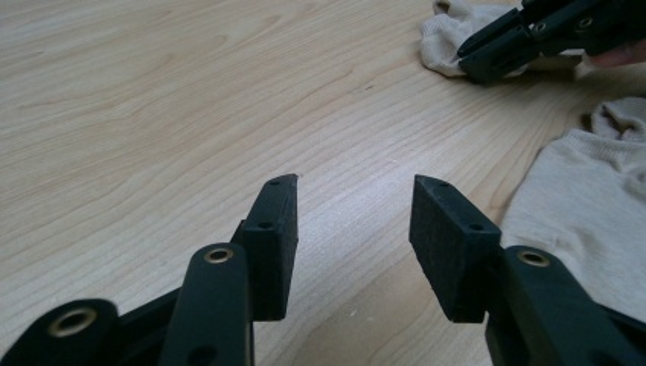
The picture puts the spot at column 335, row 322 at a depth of 5.3 inches.
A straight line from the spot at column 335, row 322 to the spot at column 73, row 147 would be 6.9 inches long.
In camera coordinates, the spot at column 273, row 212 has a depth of 3.2 inches.
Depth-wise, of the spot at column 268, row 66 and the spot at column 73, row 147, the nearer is the spot at column 73, row 147.
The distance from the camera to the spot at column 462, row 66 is 8.5 inches.
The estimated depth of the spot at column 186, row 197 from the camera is 6.7 inches.
